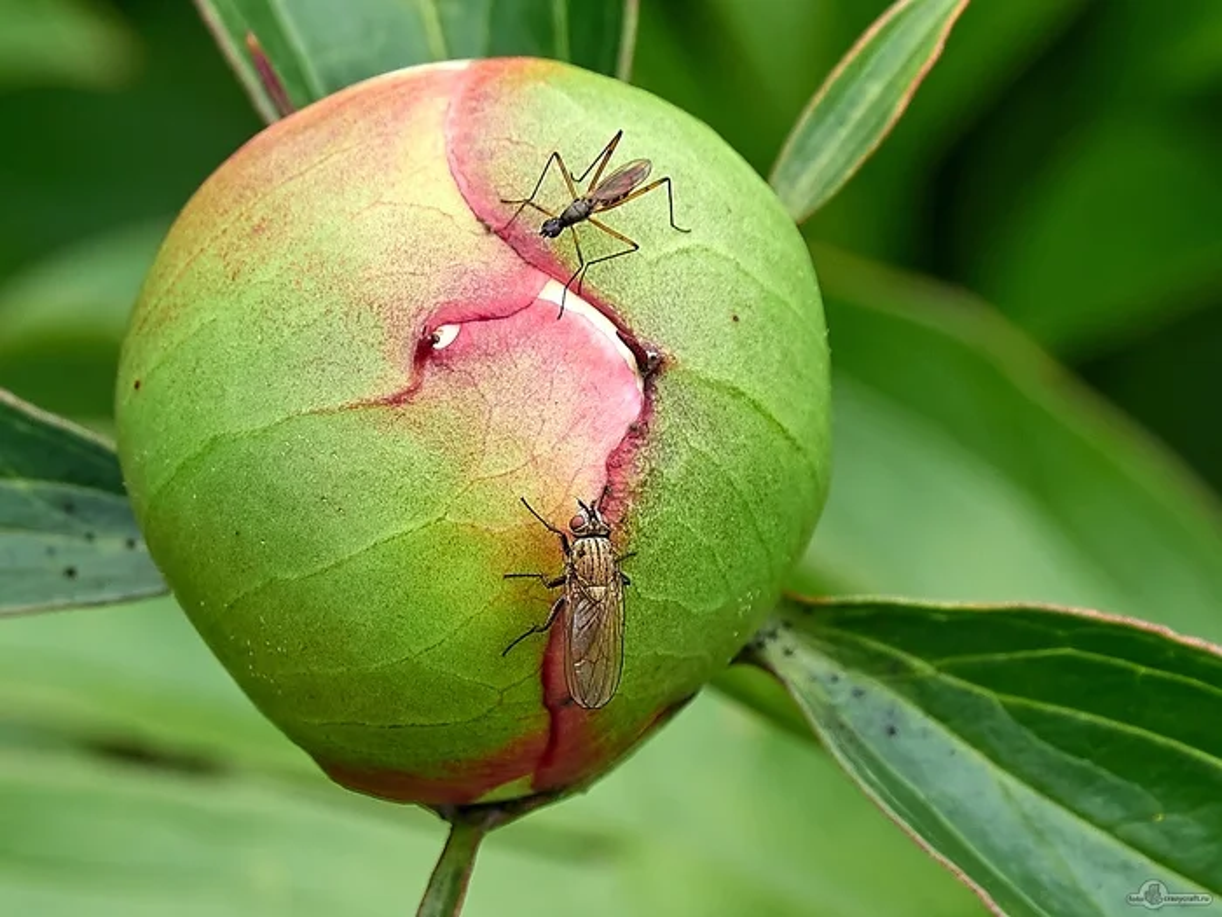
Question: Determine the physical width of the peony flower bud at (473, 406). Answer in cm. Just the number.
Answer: 3.1

